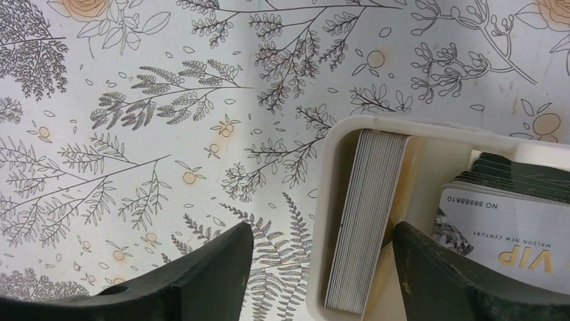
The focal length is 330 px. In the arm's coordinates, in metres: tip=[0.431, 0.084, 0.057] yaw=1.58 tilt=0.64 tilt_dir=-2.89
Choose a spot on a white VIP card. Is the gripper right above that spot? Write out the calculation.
White VIP card: pixel (544, 242)
Where the gripper would land: (322, 229)
Offset right in the image ≈ 0.109 m
Offset up in the image ≈ -0.015 m
Image right, in the arm's axes = (cos(yaw), sin(yaw)) = (cos(1.58), sin(1.58)) = (-0.009, 1.000)
Image up, in the arm's axes = (-sin(yaw), cos(yaw)) = (-1.000, -0.009)
Move = offset right * image right + offset up * image up = 0.109 * (-0.009, 1.000) + (-0.015) * (-1.000, -0.009) = (0.014, 0.109) m
New position = tip + move = (0.431, 0.084) + (0.014, 0.109) = (0.445, 0.193) m
Length of the move = sqrt(0.014^2 + 0.109^2) = 0.110 m
Lined up (within 0.02 m)? 0.110 >= 0.02, so no
